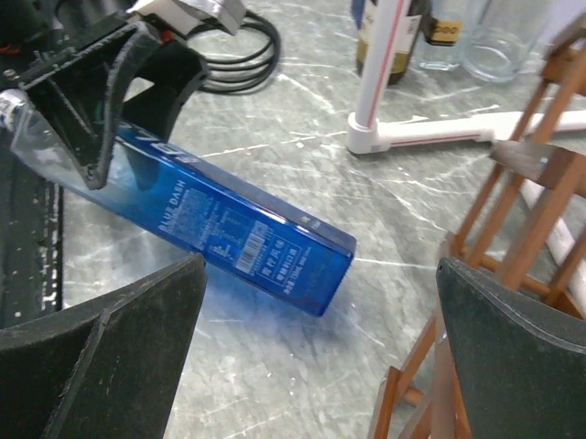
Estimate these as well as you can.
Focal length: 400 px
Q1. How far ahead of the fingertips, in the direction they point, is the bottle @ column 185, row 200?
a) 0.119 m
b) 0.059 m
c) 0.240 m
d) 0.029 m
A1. a

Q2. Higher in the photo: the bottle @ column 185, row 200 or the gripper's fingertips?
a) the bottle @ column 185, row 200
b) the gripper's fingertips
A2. a

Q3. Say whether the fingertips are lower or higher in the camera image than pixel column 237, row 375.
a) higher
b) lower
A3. a

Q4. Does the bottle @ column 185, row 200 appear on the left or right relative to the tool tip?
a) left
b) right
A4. a

